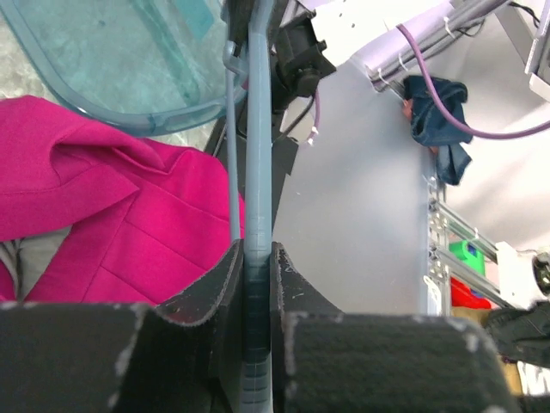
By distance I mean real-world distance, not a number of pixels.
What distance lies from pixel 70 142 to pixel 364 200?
50.3 cm

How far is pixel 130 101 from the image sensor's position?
16.80 inches

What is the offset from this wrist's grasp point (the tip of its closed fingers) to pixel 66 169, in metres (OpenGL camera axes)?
(-0.159, 0.049, -0.116)

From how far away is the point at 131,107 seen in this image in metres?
0.426

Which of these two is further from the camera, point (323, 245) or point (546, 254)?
point (546, 254)

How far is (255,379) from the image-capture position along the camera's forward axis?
0.361 ft

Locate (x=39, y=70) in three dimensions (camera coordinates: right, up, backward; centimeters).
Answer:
(-21.1, 12.3, -29.8)

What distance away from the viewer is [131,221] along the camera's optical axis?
0.359 metres

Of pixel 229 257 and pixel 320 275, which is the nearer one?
pixel 229 257

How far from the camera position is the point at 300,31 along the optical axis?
17.25 inches

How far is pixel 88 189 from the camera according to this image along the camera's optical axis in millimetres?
284

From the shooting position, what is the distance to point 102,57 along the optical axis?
42.3cm

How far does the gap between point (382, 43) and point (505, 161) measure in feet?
1.657

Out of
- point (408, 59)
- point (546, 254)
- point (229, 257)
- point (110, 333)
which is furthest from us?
point (546, 254)

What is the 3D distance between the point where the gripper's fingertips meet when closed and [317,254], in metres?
0.392

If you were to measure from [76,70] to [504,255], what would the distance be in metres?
0.962

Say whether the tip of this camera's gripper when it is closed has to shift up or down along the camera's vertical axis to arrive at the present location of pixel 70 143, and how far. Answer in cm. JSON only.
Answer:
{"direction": "up", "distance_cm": 7.0}

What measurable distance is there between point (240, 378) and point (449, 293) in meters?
0.718

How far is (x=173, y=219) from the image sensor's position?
381 mm

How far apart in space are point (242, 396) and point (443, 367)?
95mm

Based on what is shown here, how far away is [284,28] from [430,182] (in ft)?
1.774

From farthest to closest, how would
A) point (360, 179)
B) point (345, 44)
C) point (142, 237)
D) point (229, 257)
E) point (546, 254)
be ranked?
point (546, 254) → point (360, 179) → point (345, 44) → point (142, 237) → point (229, 257)

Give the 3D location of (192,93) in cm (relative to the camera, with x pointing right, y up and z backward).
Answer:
(-11.7, 16.7, -48.6)

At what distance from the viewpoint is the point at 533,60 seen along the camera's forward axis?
19.87 inches

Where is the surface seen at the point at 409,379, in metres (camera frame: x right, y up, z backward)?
(0.012, -0.015, -0.030)

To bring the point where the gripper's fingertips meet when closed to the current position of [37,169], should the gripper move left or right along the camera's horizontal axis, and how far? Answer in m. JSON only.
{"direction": "left", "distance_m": 0.168}
